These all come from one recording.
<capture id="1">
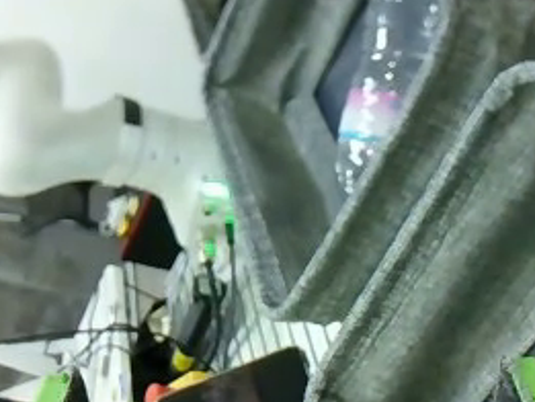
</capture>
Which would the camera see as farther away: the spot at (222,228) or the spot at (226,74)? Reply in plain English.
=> It's the spot at (222,228).
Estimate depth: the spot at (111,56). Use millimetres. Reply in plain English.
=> It's 1689 millimetres away.
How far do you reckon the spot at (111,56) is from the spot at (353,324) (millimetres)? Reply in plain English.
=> Best guess: 1449 millimetres.
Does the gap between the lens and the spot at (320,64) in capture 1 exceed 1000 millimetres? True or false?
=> false
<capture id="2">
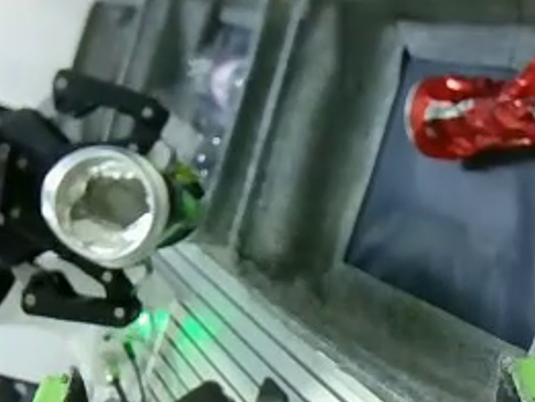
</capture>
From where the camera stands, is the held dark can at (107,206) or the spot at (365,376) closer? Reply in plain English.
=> The held dark can at (107,206) is closest.
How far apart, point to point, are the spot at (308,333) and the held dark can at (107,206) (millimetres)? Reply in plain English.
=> It comes to 160 millimetres.
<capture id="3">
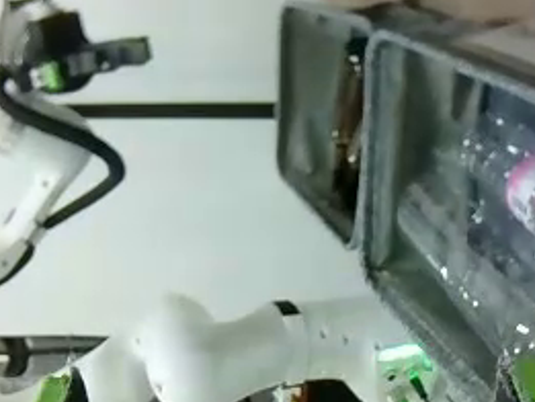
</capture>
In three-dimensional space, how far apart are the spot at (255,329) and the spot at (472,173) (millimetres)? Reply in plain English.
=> roughly 469 millimetres
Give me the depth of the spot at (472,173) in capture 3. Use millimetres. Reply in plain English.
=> Estimated at 612 millimetres.
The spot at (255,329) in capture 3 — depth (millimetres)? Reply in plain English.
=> It's about 994 millimetres away.
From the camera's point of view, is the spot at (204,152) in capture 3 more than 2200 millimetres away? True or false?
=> false
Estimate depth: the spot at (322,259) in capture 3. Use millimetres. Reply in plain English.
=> 1823 millimetres.
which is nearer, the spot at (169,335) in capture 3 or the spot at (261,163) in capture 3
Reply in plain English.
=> Going with the spot at (169,335) in capture 3.
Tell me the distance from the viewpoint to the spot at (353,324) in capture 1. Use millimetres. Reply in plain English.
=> The depth is 355 millimetres.
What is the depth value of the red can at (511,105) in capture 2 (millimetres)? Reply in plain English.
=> Somewhere near 380 millimetres.
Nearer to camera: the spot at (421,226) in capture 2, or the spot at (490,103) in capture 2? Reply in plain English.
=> The spot at (490,103) in capture 2.
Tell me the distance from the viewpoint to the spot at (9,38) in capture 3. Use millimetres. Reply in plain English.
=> Estimated at 819 millimetres.
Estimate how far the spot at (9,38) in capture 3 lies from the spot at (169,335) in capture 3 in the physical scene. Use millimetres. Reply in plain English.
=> Somewhere around 419 millimetres.
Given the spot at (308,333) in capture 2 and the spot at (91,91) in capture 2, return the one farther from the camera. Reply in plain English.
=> It's the spot at (308,333) in capture 2.
